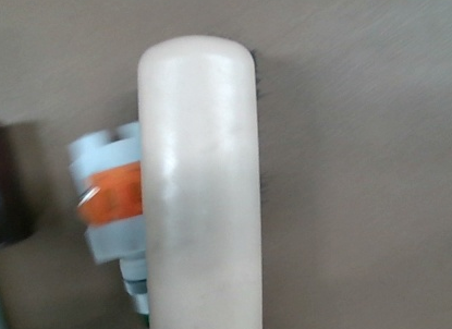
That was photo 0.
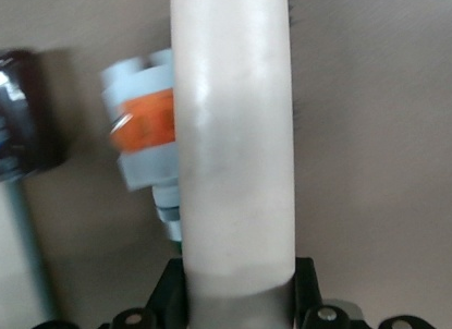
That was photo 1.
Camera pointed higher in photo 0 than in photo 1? yes
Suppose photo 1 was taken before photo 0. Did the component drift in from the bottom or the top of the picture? the top
